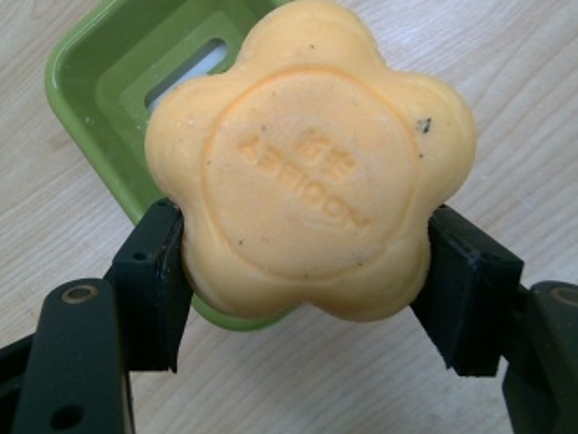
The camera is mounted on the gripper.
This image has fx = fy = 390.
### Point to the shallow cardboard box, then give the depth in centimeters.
There isn't a shallow cardboard box in this view.

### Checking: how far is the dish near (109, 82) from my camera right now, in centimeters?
Approx. 15.1 cm

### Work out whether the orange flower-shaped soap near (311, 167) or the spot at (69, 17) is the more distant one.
The spot at (69, 17)

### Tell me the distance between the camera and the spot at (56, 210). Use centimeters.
Approx. 17.7 cm

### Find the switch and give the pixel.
I don't see any switch in this image.

